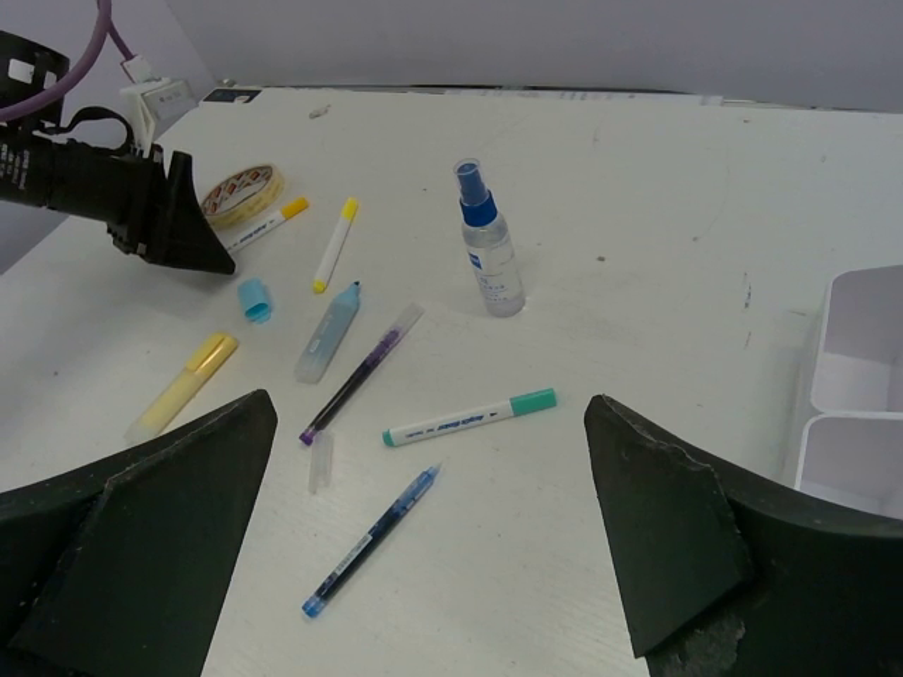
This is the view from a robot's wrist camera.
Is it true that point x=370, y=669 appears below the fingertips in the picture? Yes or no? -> yes
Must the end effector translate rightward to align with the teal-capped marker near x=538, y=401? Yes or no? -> yes
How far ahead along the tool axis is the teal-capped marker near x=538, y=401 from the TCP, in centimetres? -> approx. 12.6 cm
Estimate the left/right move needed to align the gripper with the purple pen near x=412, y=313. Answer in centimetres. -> 2.8 cm to the left
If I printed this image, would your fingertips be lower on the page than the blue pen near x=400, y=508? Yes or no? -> no
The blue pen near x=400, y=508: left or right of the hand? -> left
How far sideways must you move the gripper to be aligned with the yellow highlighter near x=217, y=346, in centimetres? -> 20.0 cm to the left
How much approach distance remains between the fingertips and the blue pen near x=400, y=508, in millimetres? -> approx. 61 mm
